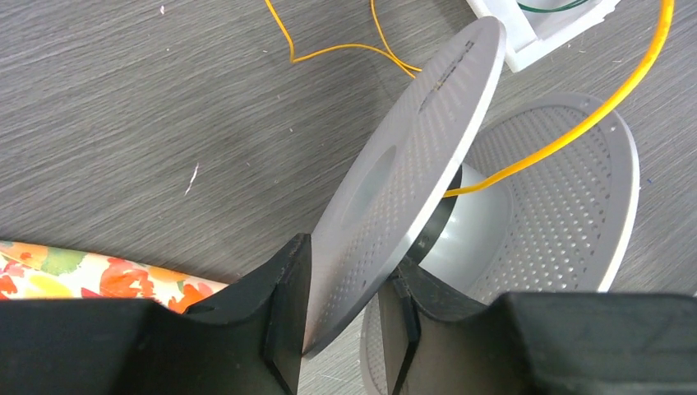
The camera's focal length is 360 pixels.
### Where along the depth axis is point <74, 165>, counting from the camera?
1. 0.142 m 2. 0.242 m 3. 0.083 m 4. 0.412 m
2

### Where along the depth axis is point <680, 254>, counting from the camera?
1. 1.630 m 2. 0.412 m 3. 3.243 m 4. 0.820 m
2

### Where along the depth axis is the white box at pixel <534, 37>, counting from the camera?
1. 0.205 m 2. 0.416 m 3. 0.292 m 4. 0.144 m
3

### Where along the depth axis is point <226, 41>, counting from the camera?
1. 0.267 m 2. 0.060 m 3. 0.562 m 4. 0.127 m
1

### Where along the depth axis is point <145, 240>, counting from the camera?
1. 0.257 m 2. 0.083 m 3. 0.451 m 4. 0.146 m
1

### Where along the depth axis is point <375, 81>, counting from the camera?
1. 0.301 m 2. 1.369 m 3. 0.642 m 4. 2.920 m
1

